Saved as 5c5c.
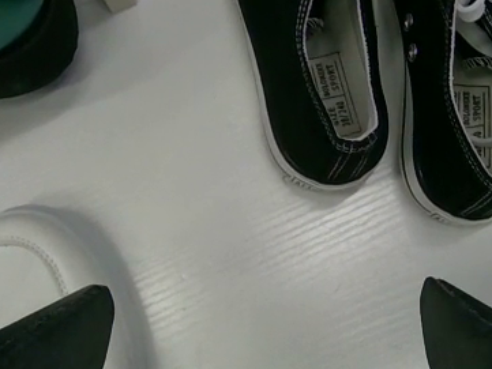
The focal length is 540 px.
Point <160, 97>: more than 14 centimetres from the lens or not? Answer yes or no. yes
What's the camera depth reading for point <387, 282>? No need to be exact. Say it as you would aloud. twenty-nine centimetres
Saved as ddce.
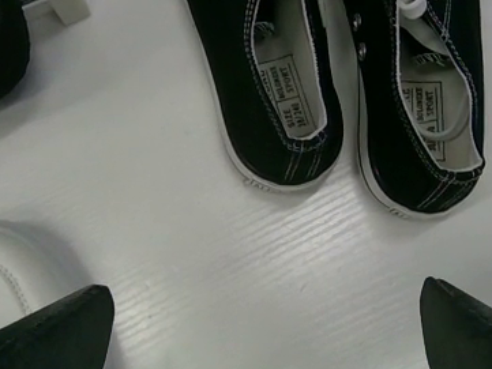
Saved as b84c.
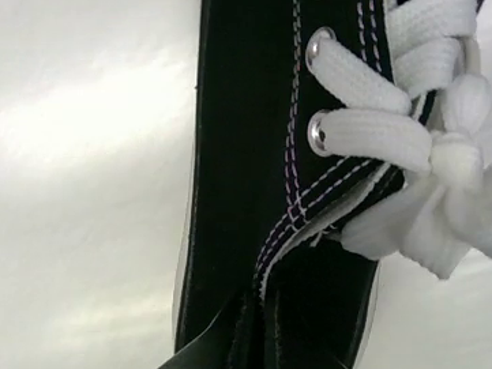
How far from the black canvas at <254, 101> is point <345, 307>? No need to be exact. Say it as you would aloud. seven centimetres
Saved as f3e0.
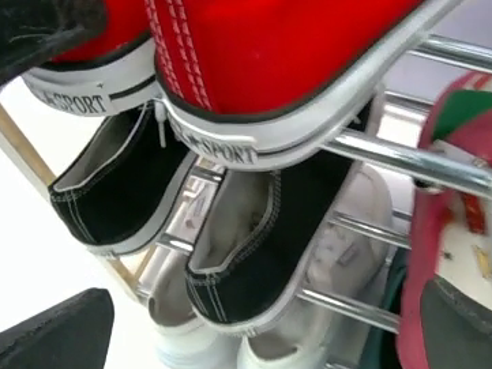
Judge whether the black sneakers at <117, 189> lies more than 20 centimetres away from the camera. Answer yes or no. yes
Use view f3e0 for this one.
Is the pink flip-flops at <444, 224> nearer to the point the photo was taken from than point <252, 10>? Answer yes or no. no
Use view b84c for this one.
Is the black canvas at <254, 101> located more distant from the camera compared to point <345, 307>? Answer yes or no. yes
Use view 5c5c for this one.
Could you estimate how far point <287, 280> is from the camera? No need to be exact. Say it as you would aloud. twenty-nine centimetres
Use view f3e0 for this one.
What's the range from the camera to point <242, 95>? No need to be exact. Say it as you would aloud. fifteen centimetres
